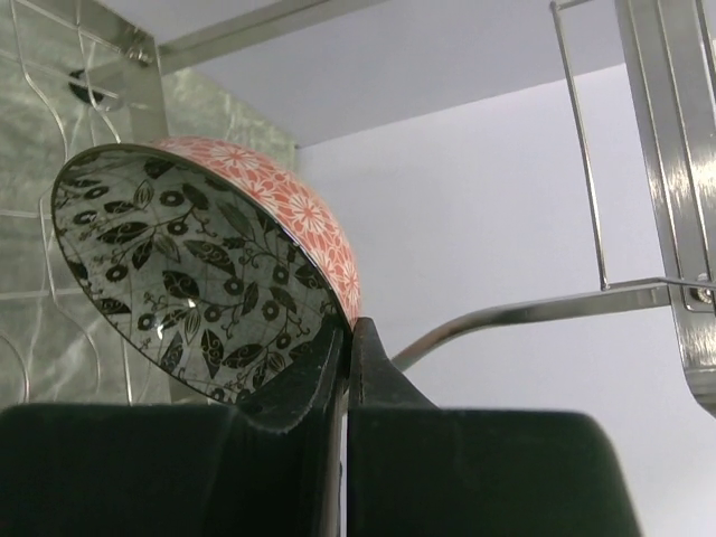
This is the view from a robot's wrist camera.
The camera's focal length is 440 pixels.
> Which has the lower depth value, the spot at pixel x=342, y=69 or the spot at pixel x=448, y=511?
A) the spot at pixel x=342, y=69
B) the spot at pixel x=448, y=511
B) the spot at pixel x=448, y=511
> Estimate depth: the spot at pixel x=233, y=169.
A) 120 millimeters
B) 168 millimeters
A) 120 millimeters
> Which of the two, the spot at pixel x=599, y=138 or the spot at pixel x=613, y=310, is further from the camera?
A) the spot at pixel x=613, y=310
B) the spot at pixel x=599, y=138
B) the spot at pixel x=599, y=138
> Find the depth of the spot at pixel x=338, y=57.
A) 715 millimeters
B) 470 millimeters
B) 470 millimeters
